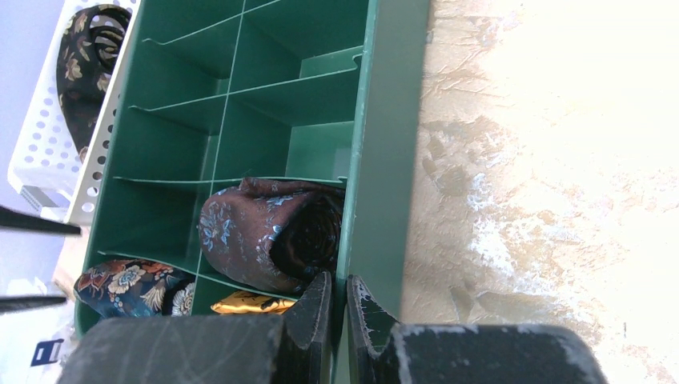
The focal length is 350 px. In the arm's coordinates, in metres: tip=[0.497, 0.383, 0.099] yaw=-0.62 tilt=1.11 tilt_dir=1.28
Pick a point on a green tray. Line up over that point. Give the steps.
Green tray: at (391, 120)
Spot straight below the gripper: (398, 284)
Gap right in the image ≈ 0.018 m, ignoring height (the point only appears left of the landing spot because of the viewpoint)
Gap up in the image ≈ 0.080 m
Image right, in the arm's axes = (cos(yaw), sin(yaw)) = (cos(-0.62), sin(-0.62)) = (0.814, -0.581)
Image up, in the arm's axes = (-sin(yaw), cos(yaw)) = (0.581, 0.814)
Move = gap right × image right + gap up × image up = 0.018 × (0.814, -0.581) + 0.080 × (0.581, 0.814) = (0.061, 0.055) m
Goal = tip + move = (0.497, 0.383) + (0.061, 0.055) = (0.558, 0.438) m
Length of the move = √(0.061² + 0.055²) = 0.082 m
Lined up to begin with (within 0.02 m)? 0.082 ≥ 0.02, so no
